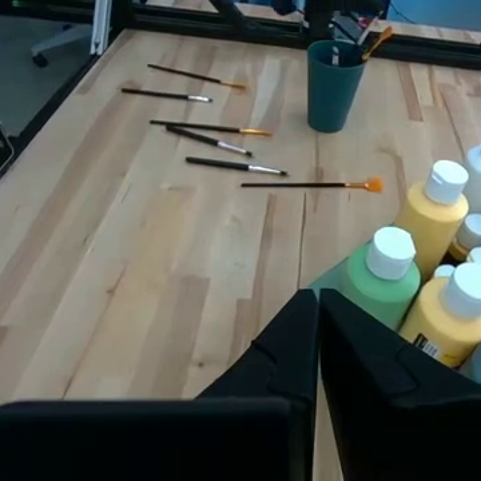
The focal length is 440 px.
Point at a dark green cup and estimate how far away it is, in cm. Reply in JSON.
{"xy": [333, 80], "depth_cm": 56.3}
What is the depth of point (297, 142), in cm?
60.6
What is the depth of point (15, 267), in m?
0.426
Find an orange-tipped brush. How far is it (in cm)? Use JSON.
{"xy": [372, 185], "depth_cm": 55.6}
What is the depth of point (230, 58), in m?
0.756
